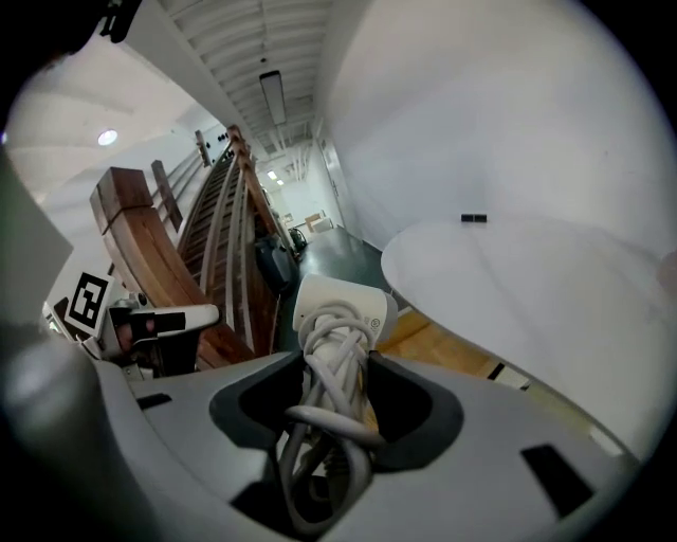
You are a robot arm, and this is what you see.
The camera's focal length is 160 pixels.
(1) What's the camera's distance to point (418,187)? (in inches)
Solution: The camera is 35 inches from point (418,187).
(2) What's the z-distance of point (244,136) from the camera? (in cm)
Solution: Somewhere near 197 centimetres.
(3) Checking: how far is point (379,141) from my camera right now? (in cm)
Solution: Roughly 100 centimetres from the viewpoint.
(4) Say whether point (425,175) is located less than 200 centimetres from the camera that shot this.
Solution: yes
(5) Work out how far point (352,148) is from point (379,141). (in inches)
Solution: It's about 23 inches.
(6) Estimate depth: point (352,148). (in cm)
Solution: The camera is 146 centimetres from point (352,148).
